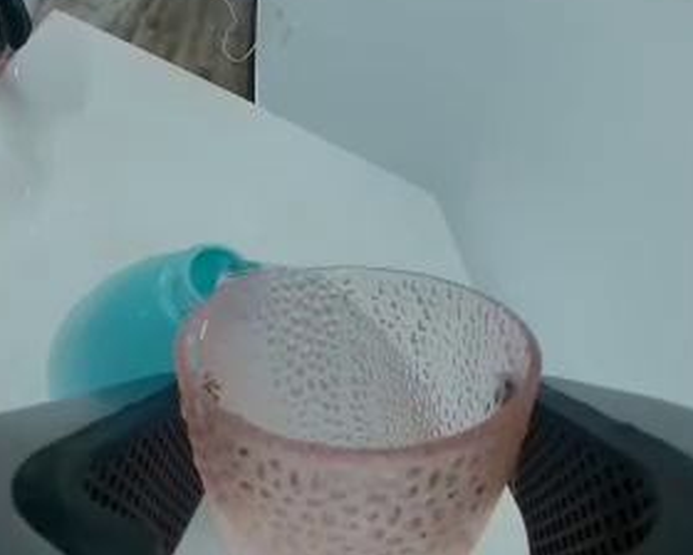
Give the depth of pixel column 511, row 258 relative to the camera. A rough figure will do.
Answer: Close to 57 centimeters.
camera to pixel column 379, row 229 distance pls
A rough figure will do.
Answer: Pixel column 379, row 229 sits about 46 centimeters away.
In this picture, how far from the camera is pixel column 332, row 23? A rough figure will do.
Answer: Close to 117 centimeters.
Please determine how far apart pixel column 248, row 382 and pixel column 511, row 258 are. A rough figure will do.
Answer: Estimated: 54 centimeters.
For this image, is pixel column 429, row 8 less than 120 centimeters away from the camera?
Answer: yes
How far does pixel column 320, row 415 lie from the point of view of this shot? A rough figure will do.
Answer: It's roughly 12 centimeters from the lens.
